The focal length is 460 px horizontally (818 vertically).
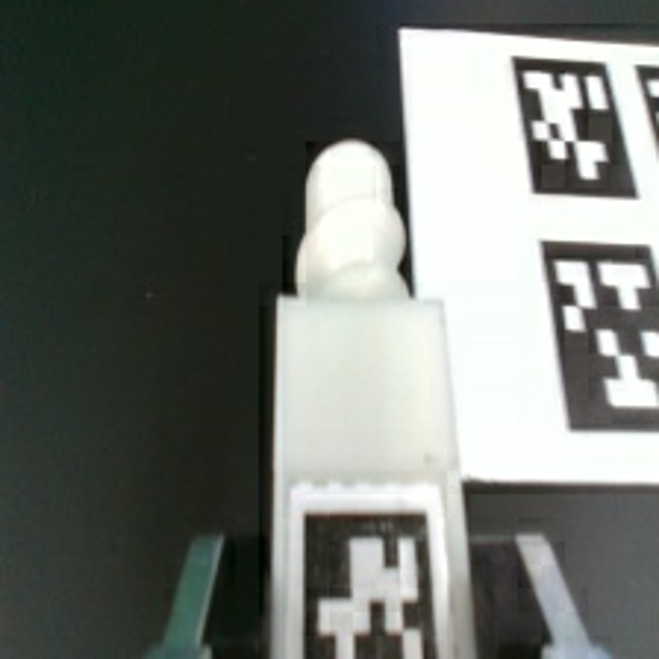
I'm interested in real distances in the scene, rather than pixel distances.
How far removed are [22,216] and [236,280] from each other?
0.085m

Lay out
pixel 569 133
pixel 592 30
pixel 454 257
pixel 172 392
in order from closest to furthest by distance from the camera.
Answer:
pixel 172 392 → pixel 454 257 → pixel 569 133 → pixel 592 30

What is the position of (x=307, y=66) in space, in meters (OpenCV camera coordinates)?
(-0.012, -0.067, 0.216)

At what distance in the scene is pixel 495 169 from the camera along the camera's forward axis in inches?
7.93

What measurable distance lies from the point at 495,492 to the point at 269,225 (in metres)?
0.101

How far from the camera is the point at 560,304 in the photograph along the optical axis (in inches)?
7.17

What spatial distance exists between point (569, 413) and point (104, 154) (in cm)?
18.9

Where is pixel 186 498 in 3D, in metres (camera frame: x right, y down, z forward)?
(-0.048, 0.032, 0.151)

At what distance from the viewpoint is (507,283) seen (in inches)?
7.18

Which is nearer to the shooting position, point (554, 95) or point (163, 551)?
point (163, 551)

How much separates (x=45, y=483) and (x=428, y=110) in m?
0.170

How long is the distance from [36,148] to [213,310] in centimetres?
8.7

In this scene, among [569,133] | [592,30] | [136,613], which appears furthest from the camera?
[592,30]

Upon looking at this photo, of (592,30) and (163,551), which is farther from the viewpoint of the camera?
(592,30)

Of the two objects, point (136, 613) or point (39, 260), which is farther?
point (39, 260)

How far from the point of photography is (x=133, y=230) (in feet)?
0.594

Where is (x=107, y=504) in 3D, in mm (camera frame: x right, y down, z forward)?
(-73, 32, 149)

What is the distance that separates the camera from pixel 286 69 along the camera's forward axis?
0.214 metres

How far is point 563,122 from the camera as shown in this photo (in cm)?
21.5

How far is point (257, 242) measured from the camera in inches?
7.20

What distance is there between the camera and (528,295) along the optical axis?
182mm

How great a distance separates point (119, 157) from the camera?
0.627 feet

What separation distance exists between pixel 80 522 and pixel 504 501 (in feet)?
0.451
